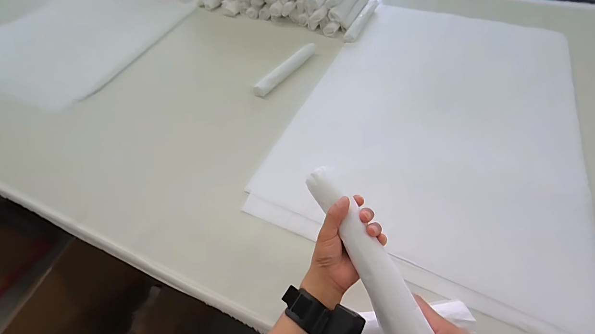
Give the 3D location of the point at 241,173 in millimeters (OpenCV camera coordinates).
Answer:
(-156, 19, 754)

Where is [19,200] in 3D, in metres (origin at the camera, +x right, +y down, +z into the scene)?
(-0.848, 0.104, 0.826)

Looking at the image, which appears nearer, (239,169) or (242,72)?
(239,169)

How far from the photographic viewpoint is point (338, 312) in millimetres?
320

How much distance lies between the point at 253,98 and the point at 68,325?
1.384 m

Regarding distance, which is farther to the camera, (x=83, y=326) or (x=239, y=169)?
(x=83, y=326)

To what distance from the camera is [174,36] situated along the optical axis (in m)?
1.229

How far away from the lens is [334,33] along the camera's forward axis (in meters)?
1.066

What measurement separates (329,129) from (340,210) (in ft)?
1.537

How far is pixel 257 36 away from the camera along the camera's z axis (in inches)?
45.47

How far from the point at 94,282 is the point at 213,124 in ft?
3.792

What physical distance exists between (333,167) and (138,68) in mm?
980

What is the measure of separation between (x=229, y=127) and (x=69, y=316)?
4.147 ft

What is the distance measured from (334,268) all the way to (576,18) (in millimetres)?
1476

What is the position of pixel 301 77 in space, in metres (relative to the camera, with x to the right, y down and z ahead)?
(0.014, -0.310, 0.928)

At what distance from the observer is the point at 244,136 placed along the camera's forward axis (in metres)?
0.812

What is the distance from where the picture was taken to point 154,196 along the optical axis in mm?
657

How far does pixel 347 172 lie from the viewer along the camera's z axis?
0.760 metres

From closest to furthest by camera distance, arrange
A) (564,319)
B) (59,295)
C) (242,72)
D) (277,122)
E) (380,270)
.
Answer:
1. (380,270)
2. (564,319)
3. (277,122)
4. (242,72)
5. (59,295)

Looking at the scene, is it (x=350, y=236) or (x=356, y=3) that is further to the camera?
(x=356, y=3)

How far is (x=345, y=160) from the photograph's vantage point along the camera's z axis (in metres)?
0.769

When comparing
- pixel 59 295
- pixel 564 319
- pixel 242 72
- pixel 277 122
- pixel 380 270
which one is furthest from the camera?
pixel 59 295

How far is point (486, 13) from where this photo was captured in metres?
1.232
